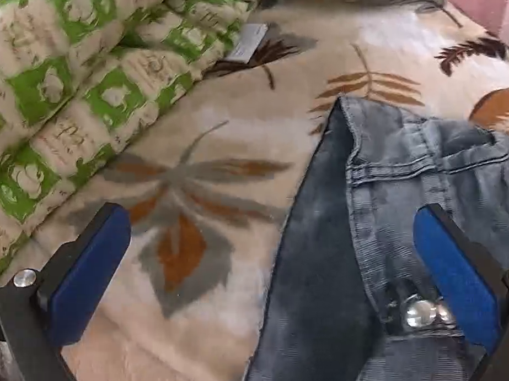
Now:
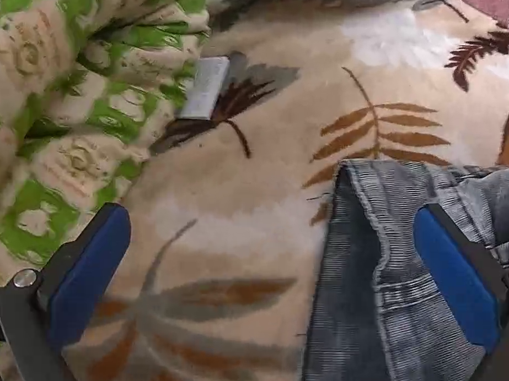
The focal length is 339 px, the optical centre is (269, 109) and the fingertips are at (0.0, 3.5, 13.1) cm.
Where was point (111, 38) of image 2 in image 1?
out of view
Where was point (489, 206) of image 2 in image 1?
[441, 136]
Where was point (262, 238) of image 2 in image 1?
[273, 137]
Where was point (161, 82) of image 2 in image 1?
[218, 29]
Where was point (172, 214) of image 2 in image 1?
[211, 117]
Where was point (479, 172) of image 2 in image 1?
[440, 118]
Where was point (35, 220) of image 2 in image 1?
[115, 95]
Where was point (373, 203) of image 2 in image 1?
[354, 118]
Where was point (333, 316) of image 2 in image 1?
[315, 189]
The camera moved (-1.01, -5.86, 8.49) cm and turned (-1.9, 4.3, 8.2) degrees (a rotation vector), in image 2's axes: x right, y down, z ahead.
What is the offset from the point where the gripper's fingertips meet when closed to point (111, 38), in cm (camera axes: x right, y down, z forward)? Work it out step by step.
Match in image 1: out of view, so can't triangulate
Depth: about 20.4 cm
Right of the camera: about -10.5 cm
Down from the camera: about -4.7 cm
From the fingertips = (right, down, depth) - fingertips = (-10.5, -4.7, 20.4) - (0.0, 3.5, 13.1) = (-10.5, -8.2, 7.3) cm
Between the fingers? no
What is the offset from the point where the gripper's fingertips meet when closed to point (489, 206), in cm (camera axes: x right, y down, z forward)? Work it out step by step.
Match in image 1: (441, 136)
Lens distortion: too large to triangulate
Depth: about 15.2 cm
Right of the camera: about 12.2 cm
Down from the camera: about 5.4 cm
From the fingertips = (right, down, depth) - fingertips = (12.2, 5.4, 15.2) - (0.0, 3.5, 13.1) = (12.2, 1.9, 2.1) cm
Between the fingers? no
